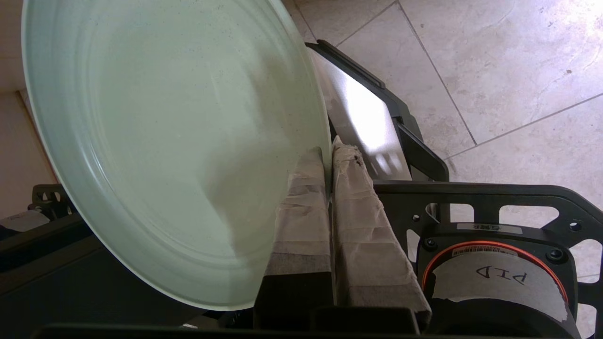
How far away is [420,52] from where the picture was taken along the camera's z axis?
60.2 cm

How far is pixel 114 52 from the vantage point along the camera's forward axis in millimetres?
181

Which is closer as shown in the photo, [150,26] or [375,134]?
[150,26]

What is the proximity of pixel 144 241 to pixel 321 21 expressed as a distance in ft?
2.009

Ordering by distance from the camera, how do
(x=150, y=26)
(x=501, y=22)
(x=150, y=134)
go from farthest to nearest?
(x=501, y=22)
(x=150, y=134)
(x=150, y=26)

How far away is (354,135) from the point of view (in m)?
0.465

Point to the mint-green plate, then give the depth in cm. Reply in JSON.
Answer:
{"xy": [174, 145], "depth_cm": 20.3}

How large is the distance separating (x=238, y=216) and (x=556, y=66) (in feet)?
2.001

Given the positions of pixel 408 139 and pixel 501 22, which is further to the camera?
pixel 501 22

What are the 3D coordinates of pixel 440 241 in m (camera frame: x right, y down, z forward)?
(0.101, 0.052, 0.224)

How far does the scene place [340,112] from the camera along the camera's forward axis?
457mm

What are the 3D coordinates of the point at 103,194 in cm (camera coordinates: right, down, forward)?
(-13.7, 1.6, 20.6)

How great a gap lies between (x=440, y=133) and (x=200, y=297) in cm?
59.3

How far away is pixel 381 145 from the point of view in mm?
459

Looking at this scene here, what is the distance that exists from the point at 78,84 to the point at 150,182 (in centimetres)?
7.4

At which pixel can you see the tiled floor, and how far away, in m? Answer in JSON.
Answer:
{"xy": [494, 71], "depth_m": 0.559}

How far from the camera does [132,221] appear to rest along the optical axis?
8.23 inches

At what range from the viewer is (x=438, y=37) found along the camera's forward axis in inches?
22.84

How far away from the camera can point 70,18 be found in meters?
0.165
